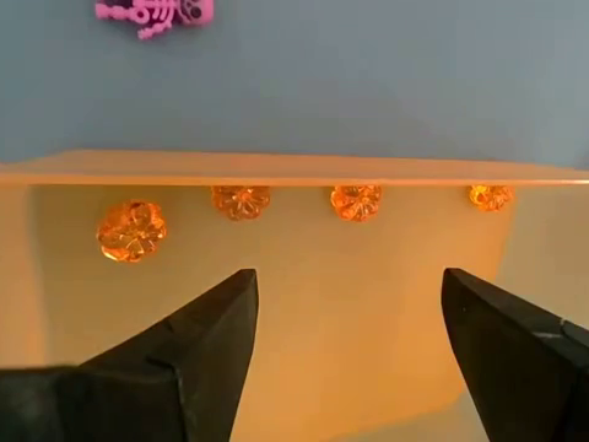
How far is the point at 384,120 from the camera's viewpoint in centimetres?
17.8

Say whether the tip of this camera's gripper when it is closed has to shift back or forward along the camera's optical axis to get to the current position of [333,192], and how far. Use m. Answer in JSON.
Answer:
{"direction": "forward", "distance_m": 0.067}

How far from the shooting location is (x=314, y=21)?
15.4 cm

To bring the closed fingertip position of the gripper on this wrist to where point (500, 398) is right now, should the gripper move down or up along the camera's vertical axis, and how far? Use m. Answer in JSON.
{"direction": "down", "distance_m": 0.018}

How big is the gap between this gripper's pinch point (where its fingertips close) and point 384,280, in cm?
10.4

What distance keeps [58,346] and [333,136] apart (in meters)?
0.14

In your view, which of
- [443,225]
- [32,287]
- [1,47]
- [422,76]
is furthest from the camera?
[443,225]

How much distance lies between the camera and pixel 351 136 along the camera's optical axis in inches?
6.89

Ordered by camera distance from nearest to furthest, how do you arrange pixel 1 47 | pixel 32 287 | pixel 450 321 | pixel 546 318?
pixel 546 318
pixel 450 321
pixel 1 47
pixel 32 287

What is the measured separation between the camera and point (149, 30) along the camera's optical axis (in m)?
0.13

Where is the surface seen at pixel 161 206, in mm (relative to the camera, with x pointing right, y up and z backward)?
(-51, 6, -157)

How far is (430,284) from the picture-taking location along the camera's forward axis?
219mm

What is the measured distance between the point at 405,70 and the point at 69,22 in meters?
0.13

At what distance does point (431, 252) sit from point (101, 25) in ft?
0.58

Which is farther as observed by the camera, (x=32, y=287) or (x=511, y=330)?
(x=32, y=287)

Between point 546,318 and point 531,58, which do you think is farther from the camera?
point 531,58

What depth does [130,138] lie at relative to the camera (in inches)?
5.78

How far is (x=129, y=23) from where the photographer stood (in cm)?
13.5

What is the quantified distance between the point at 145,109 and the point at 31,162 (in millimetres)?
41

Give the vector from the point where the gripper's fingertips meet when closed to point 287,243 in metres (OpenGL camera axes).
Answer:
(-0.020, 0.008, -0.072)

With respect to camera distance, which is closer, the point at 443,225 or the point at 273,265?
the point at 273,265

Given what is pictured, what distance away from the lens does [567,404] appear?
61mm

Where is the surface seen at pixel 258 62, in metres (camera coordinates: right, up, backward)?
(-0.014, 0.060, -0.152)

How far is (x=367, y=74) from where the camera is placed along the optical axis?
0.17m

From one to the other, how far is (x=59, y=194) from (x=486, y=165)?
0.618 ft

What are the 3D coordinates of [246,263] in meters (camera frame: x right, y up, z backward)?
(-0.021, -0.019, -0.177)

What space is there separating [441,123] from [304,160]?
0.07 meters
